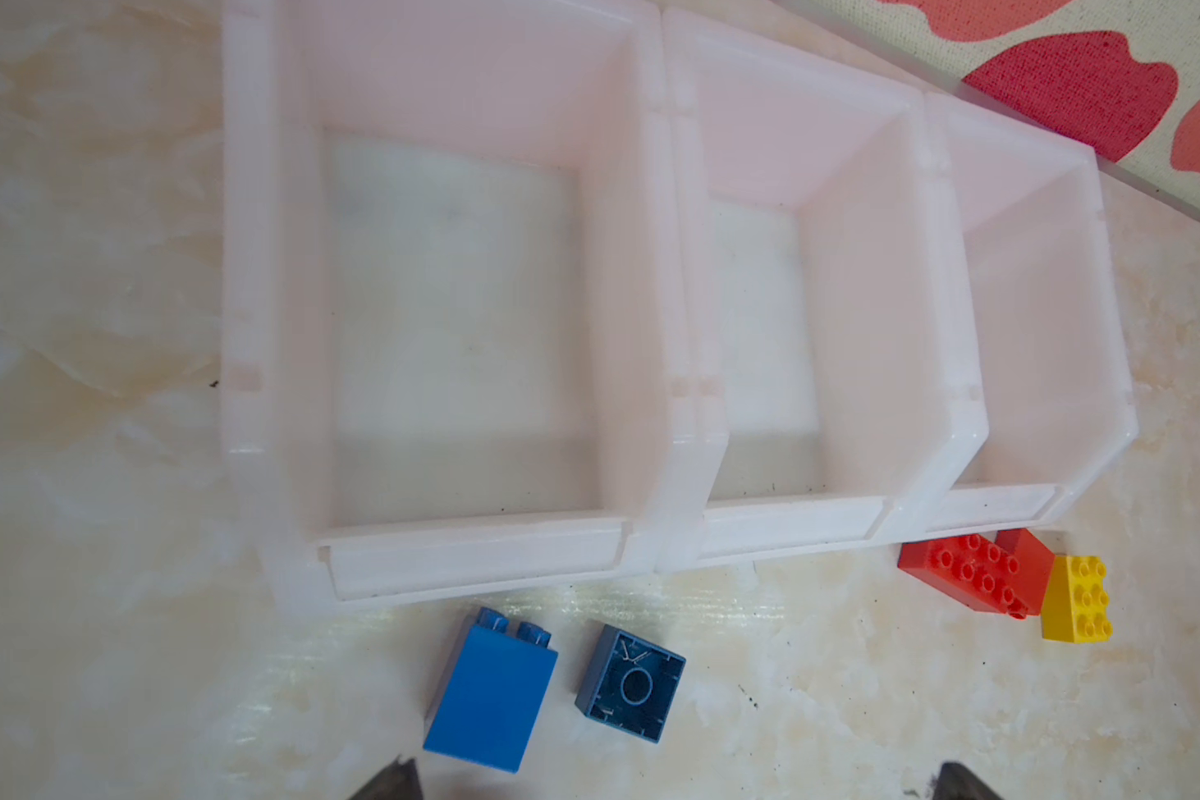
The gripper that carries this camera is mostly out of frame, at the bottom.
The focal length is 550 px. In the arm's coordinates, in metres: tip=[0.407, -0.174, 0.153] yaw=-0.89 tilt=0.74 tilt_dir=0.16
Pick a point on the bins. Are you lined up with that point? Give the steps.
Bins: at (460, 540)
Where the gripper would land if it went straight down: (551, 680)
Gap right in the image ≈ -0.032 m
Gap up in the image ≈ 0.044 m
Image right, in the arm's axes = (cos(yaw), sin(yaw)) = (cos(-0.89), sin(-0.89)) = (0.629, -0.777)
Image up, in the arm's axes = (-sin(yaw), cos(yaw)) = (0.777, 0.629)
Move = gap right * image right + gap up * image up = -0.032 * (0.629, -0.777) + 0.044 * (0.777, 0.629) = (0.014, 0.053) m
Target = tip + move = (0.407, -0.174) + (0.014, 0.053) = (0.421, -0.121) m
Length of the move = sqrt(0.014^2 + 0.053^2) = 0.055 m
Lined up (within 0.02 m)? 0.055 >= 0.02, so no
